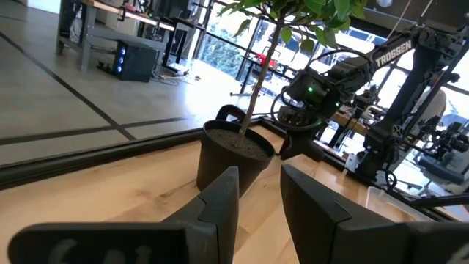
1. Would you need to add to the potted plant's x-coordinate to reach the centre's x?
No
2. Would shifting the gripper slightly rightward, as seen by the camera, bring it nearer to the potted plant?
Yes
